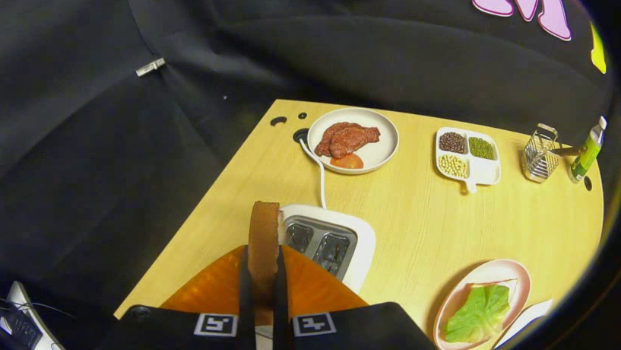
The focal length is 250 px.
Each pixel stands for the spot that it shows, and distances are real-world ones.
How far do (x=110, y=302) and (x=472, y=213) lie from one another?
3.517 ft

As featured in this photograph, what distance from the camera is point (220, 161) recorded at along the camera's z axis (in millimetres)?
935

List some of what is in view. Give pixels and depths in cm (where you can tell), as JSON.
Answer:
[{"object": "leafy greens", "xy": [480, 312]}, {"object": "pink plate", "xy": [507, 270]}, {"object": "wire holder", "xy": [540, 154]}, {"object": "toaster", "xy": [332, 243], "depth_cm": 23.4}, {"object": "wooden table", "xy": [427, 224], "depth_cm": 39.2}]

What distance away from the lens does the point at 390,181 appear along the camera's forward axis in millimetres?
462

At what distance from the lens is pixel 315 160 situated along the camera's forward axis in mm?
524

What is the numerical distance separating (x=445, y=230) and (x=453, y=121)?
336 millimetres

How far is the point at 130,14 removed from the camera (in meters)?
0.434

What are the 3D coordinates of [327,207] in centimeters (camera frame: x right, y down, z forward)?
(3.2, 6.6, 44.0)

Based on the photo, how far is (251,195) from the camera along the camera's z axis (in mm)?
494

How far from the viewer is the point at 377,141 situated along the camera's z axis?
534 mm

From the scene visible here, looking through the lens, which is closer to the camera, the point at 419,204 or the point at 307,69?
the point at 419,204

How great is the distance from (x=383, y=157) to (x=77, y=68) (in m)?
0.792

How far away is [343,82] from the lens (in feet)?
1.997

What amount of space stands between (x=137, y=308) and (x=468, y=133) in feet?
2.078

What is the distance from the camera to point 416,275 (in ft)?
1.102

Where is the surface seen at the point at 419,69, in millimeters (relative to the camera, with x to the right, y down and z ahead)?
(272, -273, 505)

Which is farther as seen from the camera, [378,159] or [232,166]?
[232,166]

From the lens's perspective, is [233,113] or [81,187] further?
[233,113]
